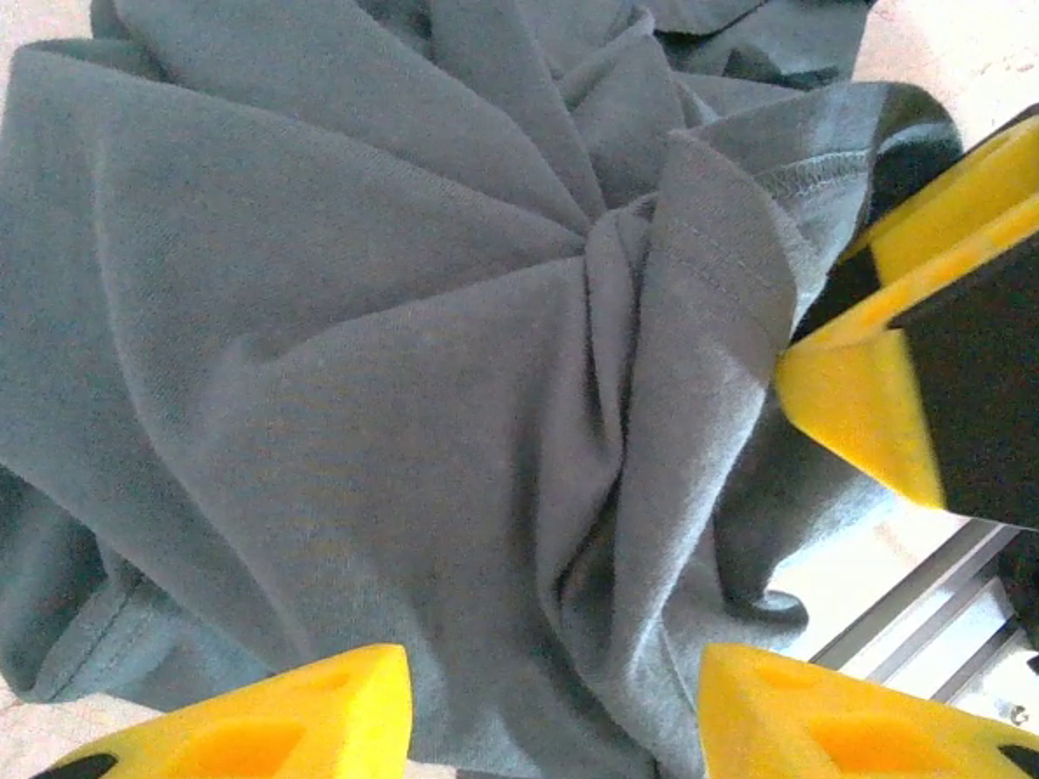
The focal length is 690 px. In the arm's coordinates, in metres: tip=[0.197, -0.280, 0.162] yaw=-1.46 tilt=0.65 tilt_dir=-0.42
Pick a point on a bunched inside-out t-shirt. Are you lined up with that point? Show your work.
Bunched inside-out t-shirt: at (351, 350)
Where the gripper would land if lowered straight down: (460, 615)
Offset right in the picture ≈ -0.023 m
Offset up in the picture ≈ 0.054 m
Picture right, in the arm's axes = (cos(yaw), sin(yaw)) = (cos(-1.46), sin(-1.46)) = (0.111, -0.994)
Picture up, in the arm's axes = (-sin(yaw), cos(yaw)) = (0.994, 0.111)
Move = offset right × picture right + offset up × picture up = -0.023 × (0.111, -0.994) + 0.054 × (0.994, 0.111) = (0.051, 0.029) m
New position = tip + move = (0.197, -0.280) + (0.051, 0.029) = (0.248, -0.251) m
Distance to move = √(0.051² + 0.029²) = 0.059 m
Lined up (within 0.02 m)? 0.059 ≥ 0.02, so no
